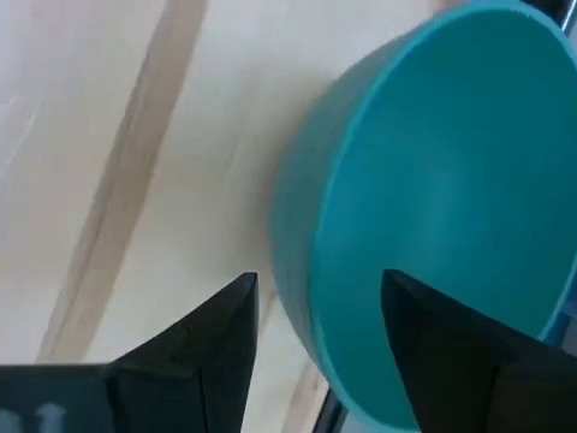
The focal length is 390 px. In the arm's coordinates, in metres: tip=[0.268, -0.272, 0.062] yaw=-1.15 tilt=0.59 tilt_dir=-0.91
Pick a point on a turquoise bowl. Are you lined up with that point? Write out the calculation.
Turquoise bowl: pixel (435, 187)
Going straight down, the gripper lands at: (221, 238)
Error right in the picture ≈ 0.105 m
Error up in the picture ≈ 0.017 m
Picture right, in the arm's axes = (cos(yaw), sin(yaw)) = (cos(-1.15), sin(-1.15)) = (0.408, -0.913)
Picture up, in the arm's axes = (-sin(yaw), cos(yaw)) = (0.913, 0.408)
Move = error right · picture right + error up · picture up = 0.105 · (0.408, -0.913) + 0.017 · (0.913, 0.408) = (0.058, -0.089) m
New position = tip + move = (0.268, -0.272) + (0.058, -0.089) = (0.326, -0.361) m
Length of the move = √(0.058² + (-0.089)²) = 0.106 m
Lined up (within 0.02 m)? 0.106 ≥ 0.02, so no
